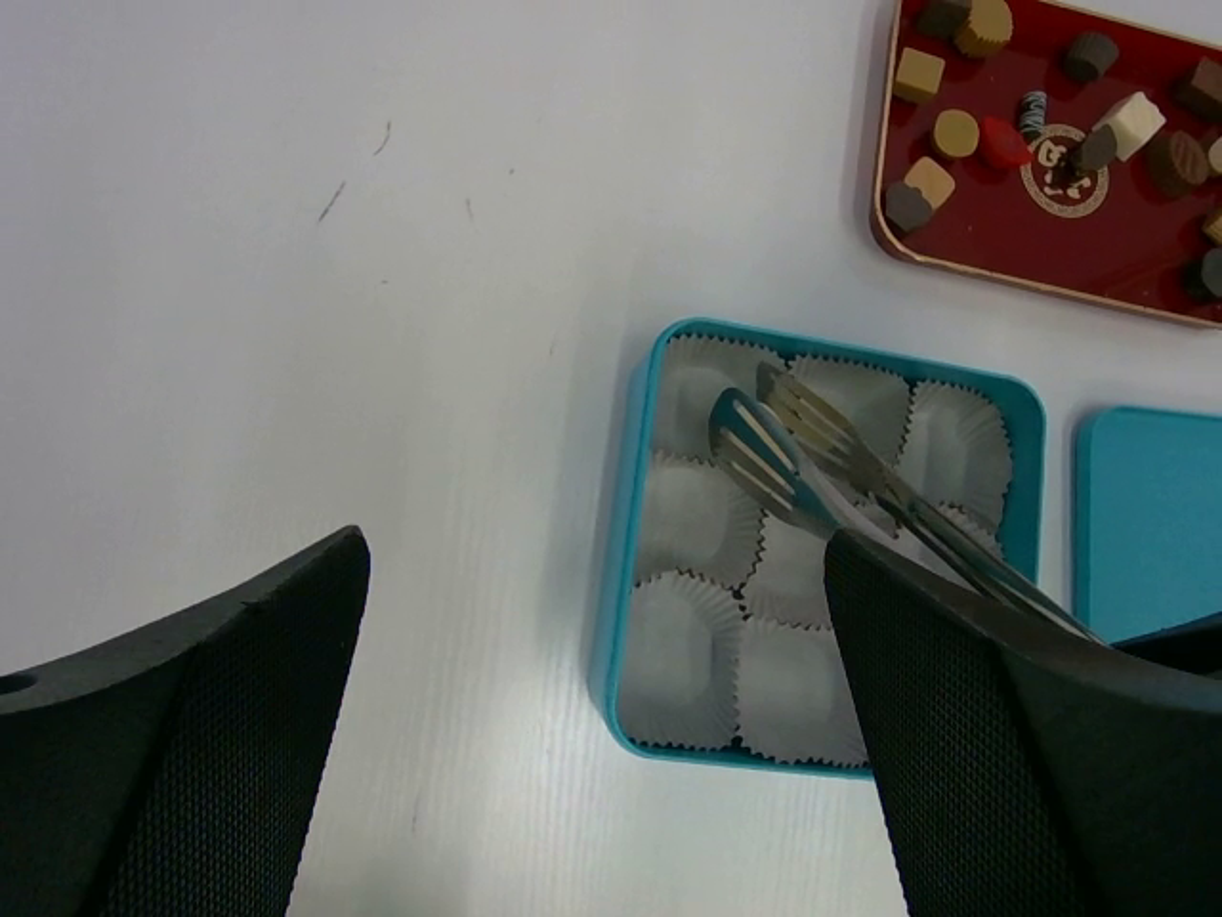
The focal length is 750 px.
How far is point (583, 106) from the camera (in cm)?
38.0
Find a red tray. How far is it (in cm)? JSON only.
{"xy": [1114, 247], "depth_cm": 41.4}
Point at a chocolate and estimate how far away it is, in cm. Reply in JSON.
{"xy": [1093, 52], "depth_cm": 40.9}
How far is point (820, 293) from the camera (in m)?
0.387
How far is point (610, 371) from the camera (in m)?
0.366
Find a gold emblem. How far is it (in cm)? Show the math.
Location: (1066, 195)
Edges: (1035, 144), (1099, 207)
Size in pixels = √((1099 − 1035)² + (207 − 144)²) = 90 px
Physical size ≈ 5.0 cm
Depth = focal length × physical size ÷ size in pixels = 750 × 5.0 ÷ 90 = 41.7 cm
